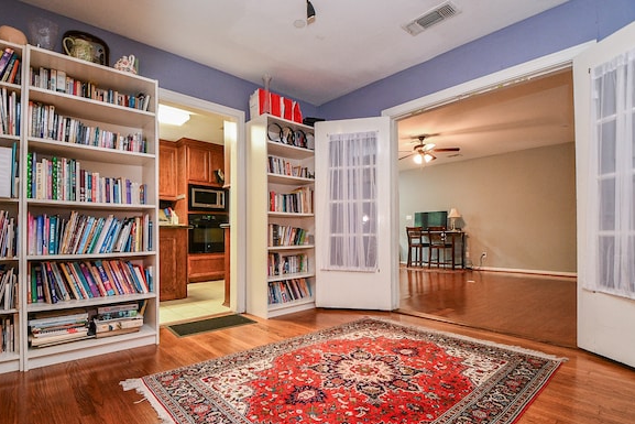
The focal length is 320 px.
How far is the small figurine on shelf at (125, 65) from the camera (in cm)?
248.6
